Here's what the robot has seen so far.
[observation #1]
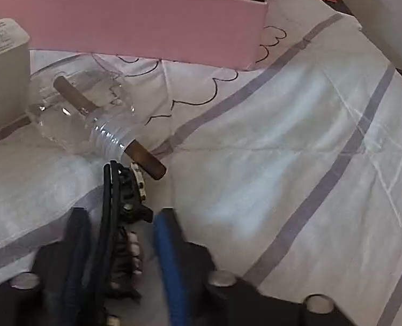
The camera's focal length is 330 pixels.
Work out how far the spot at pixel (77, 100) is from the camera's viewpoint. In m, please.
Approx. 0.140 meters

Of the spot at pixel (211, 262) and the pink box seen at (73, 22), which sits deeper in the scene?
The pink box seen at (73, 22)

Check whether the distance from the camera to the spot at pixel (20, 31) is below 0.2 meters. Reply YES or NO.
YES

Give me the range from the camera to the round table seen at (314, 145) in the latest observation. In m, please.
Approx. 0.163 meters

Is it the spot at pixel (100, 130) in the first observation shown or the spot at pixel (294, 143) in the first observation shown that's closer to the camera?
The spot at pixel (100, 130) in the first observation shown

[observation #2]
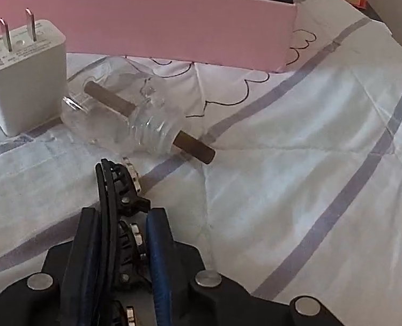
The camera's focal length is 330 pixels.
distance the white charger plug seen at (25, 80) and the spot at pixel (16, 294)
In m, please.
Approx. 0.098 meters

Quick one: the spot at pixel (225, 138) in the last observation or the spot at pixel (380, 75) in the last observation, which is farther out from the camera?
The spot at pixel (380, 75) in the last observation

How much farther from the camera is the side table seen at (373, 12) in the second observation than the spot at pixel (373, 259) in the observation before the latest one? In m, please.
0.958 meters

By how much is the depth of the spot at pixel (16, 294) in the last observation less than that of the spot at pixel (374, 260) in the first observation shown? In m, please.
0.063 meters

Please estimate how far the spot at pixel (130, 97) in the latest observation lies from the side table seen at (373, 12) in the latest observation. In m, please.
Approx. 1.306 meters

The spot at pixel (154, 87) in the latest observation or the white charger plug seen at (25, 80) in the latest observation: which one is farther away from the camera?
The spot at pixel (154, 87) in the latest observation

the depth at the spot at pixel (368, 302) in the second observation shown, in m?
Approx. 0.107 meters

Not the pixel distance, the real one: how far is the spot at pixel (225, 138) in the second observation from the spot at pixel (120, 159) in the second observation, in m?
Approx. 0.049 meters

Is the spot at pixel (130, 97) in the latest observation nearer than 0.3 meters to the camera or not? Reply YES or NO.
YES

